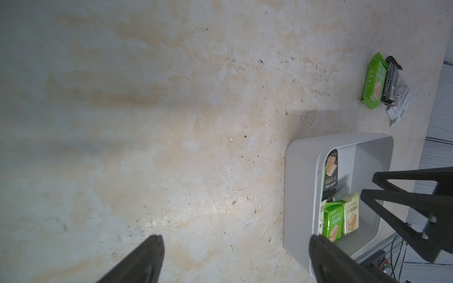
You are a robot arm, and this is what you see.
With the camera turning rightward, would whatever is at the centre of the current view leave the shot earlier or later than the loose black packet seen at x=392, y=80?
earlier

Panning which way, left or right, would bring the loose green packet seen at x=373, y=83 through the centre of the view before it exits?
right

